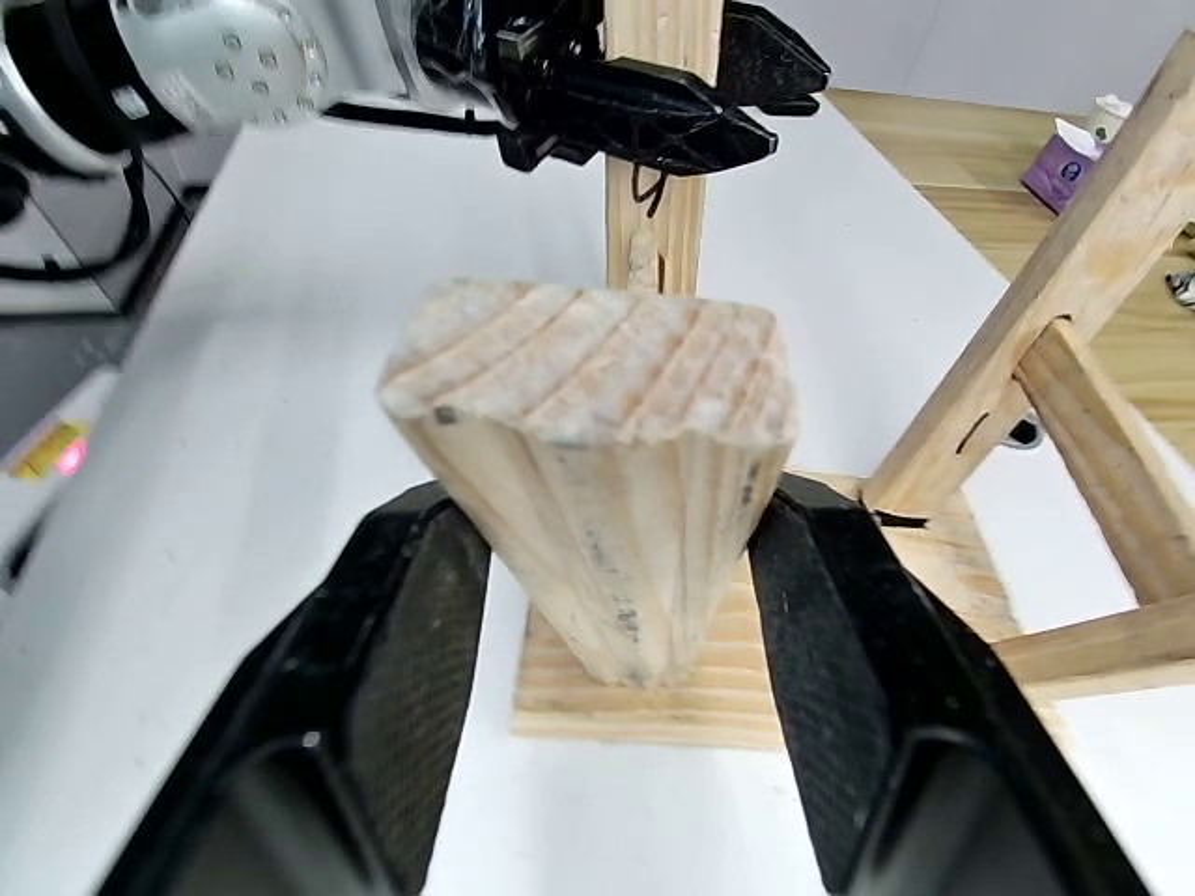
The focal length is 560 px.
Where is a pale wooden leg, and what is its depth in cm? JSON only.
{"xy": [607, 430], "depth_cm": 6.4}
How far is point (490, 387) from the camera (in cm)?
6.6
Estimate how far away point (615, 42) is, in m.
0.178
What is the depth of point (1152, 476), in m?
0.154
